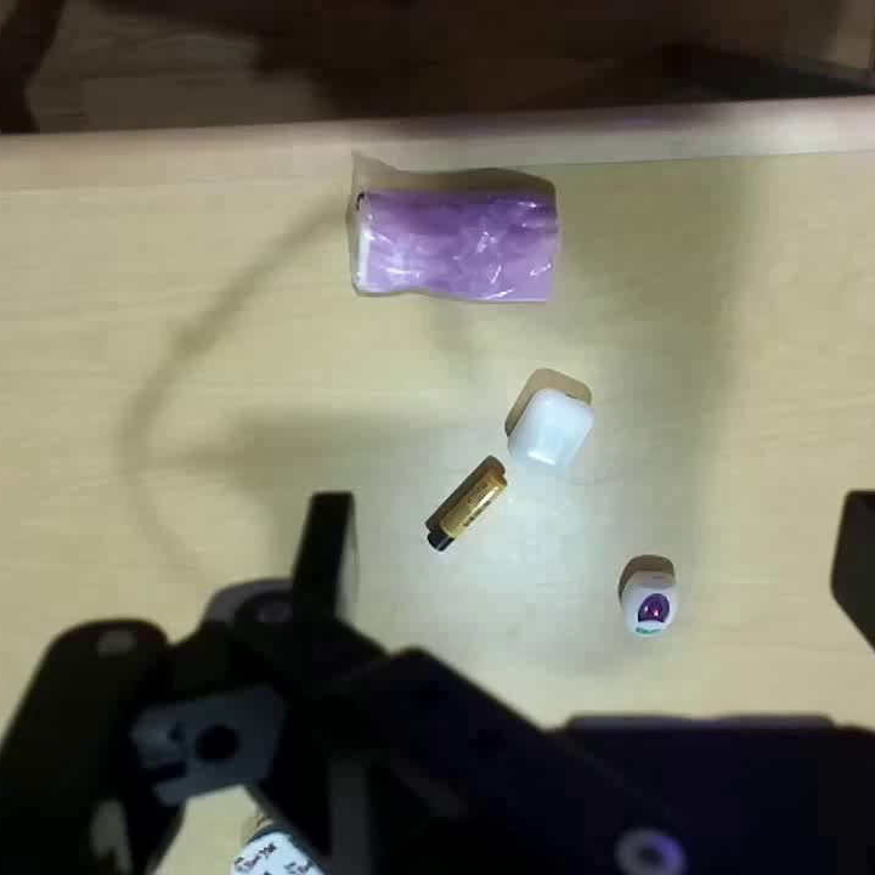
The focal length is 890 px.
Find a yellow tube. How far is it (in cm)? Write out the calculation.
Position in the image: (470, 506)
Endpoints: (429, 542), (504, 465)
Size in the image = √((504 - 429)² + (542 - 465)²) = 107 px
Actual size ≈ 7.4 cm
Depth = focal length × actual size / size in the image = 890 × 7.4 / 107 = 61.6 cm
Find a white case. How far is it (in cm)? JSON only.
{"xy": [551, 428], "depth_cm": 56.2}
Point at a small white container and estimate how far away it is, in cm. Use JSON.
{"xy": [649, 604], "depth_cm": 63.4}
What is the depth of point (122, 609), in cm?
64.5
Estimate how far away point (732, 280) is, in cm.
53.9
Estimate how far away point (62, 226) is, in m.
0.514
